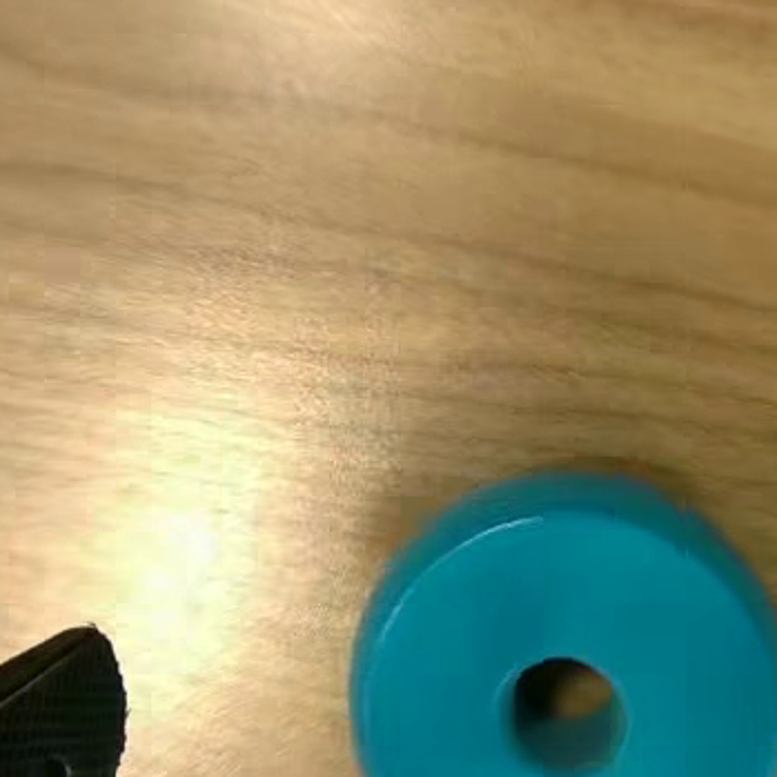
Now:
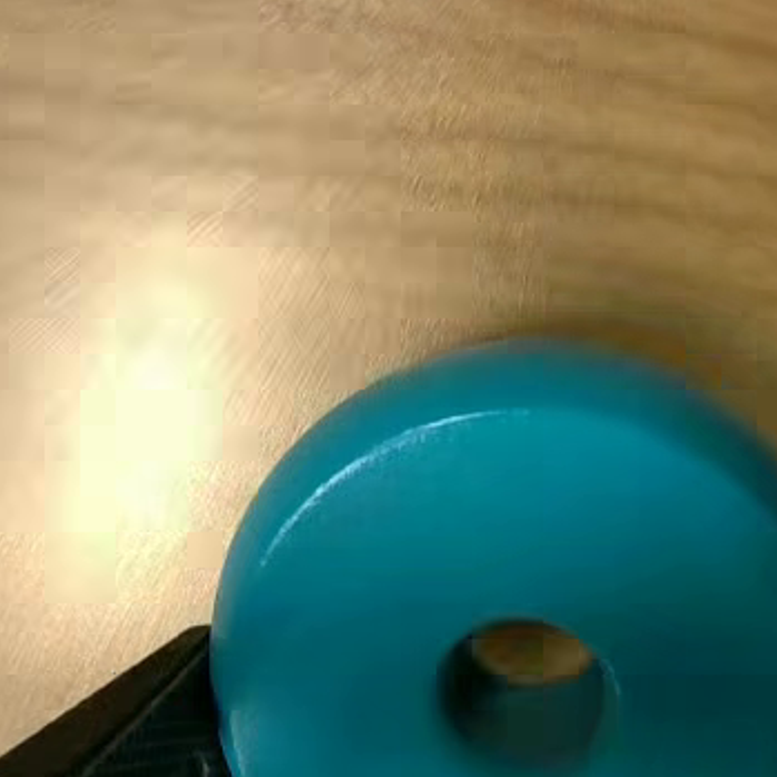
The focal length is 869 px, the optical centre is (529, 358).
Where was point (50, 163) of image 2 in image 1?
[198, 386]
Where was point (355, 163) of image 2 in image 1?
[425, 384]
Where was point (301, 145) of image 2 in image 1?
[385, 372]
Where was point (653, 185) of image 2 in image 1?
[648, 398]
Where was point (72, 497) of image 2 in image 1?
[201, 642]
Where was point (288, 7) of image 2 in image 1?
[377, 274]
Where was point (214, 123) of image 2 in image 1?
[321, 356]
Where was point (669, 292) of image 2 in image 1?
[663, 477]
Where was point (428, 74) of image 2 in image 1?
[480, 320]
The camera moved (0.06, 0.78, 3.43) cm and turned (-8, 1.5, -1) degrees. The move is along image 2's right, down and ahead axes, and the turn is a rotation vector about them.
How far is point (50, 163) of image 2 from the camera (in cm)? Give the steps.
Match in image 1: (198, 386)
Lens distortion: small
Without the rotation = (198, 386) rotated by (8, -1.5, 1) degrees = (170, 258)
Parallax in x = 170 - 50 = 120 px
Pixels from centre = 170 - 529 = -359 px
Depth = (focal length * move right - pixels from centre * move ahead) / parallax = (869 * 0.06 - (-359) * 3.43) / 120 = (52.14 - (-1231.37)) / 120 = 1283.51 / 120 = 10.7 cm
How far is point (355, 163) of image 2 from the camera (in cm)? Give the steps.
Match in image 1: (425, 384)
Lens distortion: small
Without the rotation = (425, 384) rotated by (8, -1.5, 1) degrees = (402, 260)
Parallax in y = 260 - 163 = 97 px
Pixels from centre = 260 - 358 = -98 px
Depth = (focal length * move down - pixels from centre * move ahead) / parallax = (869 * 0.78 - (-98) * 3.43) / 97 = (677.82 - (-336.14)) / 97 = 1013.96 / 97 = 10.5 cm
